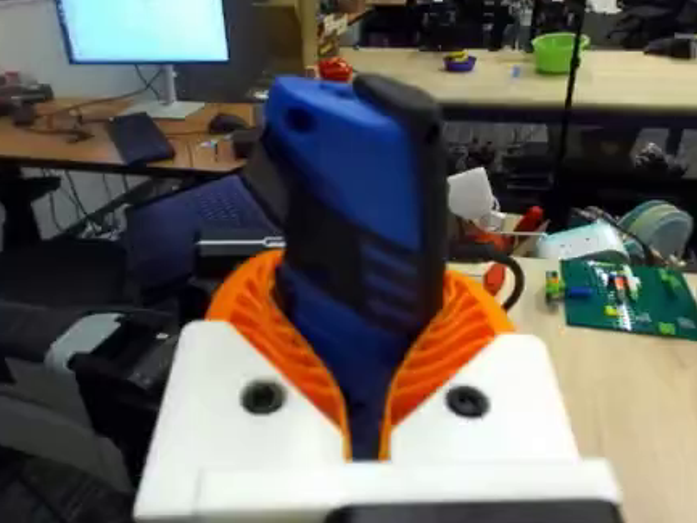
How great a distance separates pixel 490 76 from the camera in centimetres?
231.8

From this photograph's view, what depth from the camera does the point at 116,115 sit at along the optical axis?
1.990 m

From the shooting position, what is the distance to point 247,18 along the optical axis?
2142 millimetres

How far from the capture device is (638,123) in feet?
6.295

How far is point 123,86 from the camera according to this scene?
3.078 m

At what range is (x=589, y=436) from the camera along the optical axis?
56.8 centimetres

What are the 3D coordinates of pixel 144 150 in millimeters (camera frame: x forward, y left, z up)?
(1619, 566, 308)

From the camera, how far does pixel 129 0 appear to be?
1813 millimetres

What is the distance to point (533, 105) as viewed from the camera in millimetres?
1981

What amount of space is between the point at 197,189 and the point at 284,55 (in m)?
1.277

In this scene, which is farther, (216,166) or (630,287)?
(216,166)

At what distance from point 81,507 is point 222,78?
1.480 metres

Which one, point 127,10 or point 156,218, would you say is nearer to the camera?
point 156,218

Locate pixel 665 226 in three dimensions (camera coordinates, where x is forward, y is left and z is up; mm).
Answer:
(1032, -556, 63)

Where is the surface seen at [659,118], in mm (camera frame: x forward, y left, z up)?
(1900, -1009, 467)

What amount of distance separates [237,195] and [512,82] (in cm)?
148.5

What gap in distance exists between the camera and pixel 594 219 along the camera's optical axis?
3.369 ft

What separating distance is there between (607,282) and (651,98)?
1.445 meters

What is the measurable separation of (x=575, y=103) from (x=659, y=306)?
1395 millimetres

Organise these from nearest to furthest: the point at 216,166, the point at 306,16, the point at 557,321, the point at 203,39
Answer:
1. the point at 557,321
2. the point at 216,166
3. the point at 203,39
4. the point at 306,16

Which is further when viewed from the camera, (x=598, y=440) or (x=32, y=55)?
(x=32, y=55)

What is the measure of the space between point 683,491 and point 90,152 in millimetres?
1630

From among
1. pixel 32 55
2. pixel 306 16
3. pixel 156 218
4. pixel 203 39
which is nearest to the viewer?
pixel 156 218
